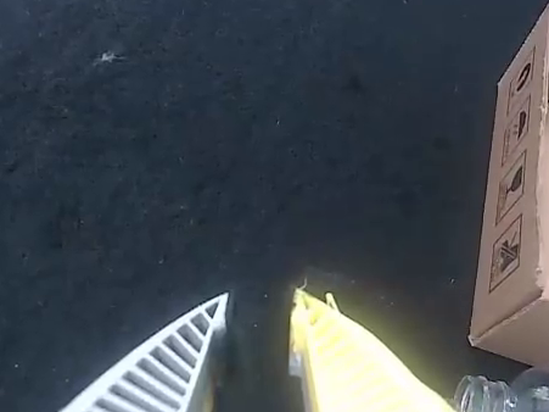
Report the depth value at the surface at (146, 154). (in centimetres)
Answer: 24.3
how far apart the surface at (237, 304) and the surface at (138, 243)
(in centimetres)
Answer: 4.7
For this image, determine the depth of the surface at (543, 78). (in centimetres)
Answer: 23.0
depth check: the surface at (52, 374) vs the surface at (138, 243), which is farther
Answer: surface at (138, 243)
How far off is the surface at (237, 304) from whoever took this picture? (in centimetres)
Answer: 20.9
